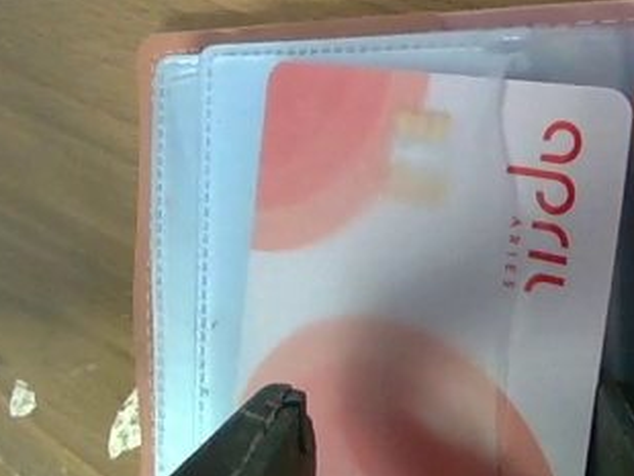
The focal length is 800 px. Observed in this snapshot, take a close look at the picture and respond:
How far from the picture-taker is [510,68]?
97 mm

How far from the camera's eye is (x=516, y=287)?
0.299 feet

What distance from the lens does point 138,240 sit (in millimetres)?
152

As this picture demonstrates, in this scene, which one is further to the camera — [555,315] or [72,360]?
[72,360]

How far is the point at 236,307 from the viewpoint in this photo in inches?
5.03

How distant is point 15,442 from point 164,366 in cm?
5.9

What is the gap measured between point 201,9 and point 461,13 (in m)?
0.050

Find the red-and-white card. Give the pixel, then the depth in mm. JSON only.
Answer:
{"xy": [405, 254], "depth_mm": 101}

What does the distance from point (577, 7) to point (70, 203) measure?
107 millimetres

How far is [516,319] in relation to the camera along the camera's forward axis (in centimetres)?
9.2

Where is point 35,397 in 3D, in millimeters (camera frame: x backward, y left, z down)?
(-175, 55, 31)

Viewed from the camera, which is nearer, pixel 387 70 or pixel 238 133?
pixel 387 70

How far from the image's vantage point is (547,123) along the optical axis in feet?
0.285

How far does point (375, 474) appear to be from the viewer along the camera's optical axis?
4.18 inches

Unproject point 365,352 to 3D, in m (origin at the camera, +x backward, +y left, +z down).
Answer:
(-0.106, -0.006, 0.015)

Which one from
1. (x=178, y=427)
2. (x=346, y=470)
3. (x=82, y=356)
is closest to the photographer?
(x=346, y=470)

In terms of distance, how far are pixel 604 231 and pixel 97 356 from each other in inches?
4.26

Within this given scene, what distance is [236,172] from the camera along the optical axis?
0.413ft
